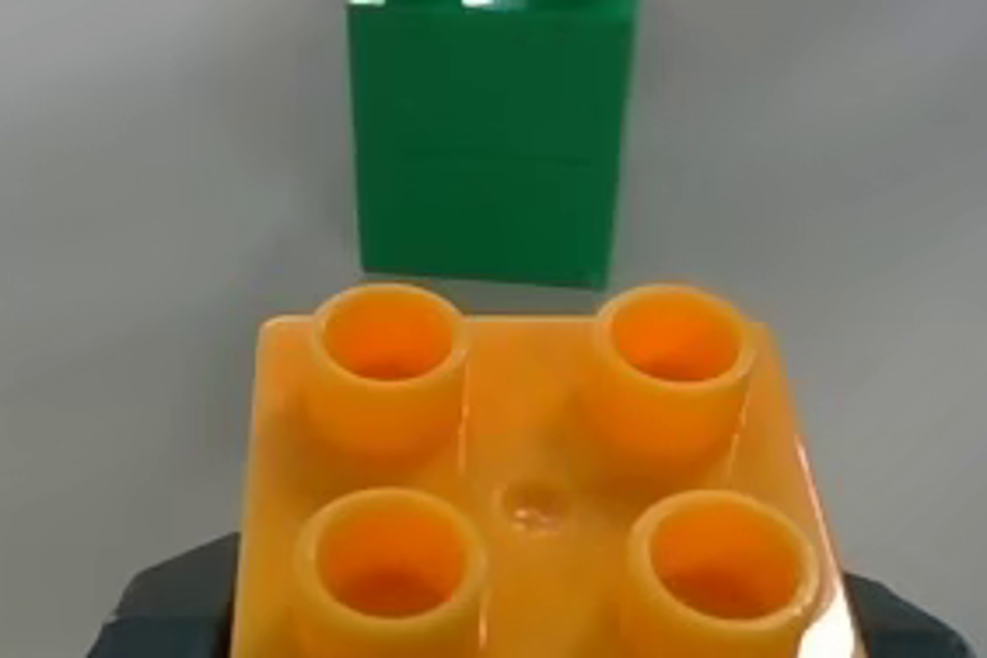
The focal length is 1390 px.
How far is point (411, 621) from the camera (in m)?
0.066
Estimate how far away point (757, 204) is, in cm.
17.3
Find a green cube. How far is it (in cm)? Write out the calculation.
Position in the image: (491, 1)
Edge pixels: (350, 50), (626, 71)
Apparent size = sqrt((626 - 350)^2 + (71 - 50)^2) = 277 px
Real size ≈ 3.0 cm
Depth = focal length * real size / apparent size = 1390 * 3.0 / 277 = 15.1 cm
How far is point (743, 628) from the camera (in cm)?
6.4
